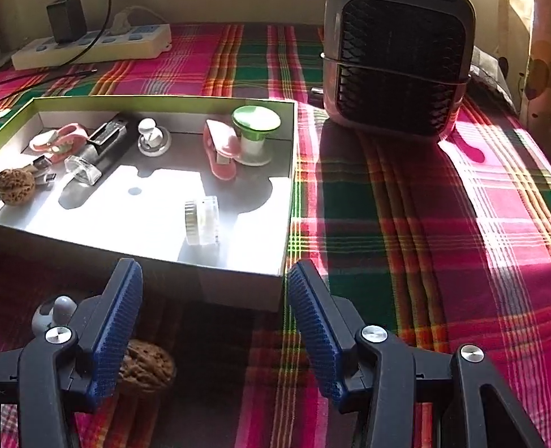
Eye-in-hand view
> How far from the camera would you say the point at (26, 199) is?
roughly 20.4cm
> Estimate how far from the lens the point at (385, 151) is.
roughly 26.6cm
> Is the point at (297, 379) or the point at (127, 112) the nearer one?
the point at (297, 379)
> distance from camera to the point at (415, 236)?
roughly 21.2cm
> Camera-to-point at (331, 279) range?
roughly 19.0cm
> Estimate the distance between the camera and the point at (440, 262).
roughly 19.9cm
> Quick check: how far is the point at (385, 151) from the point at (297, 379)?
roughly 18.8cm
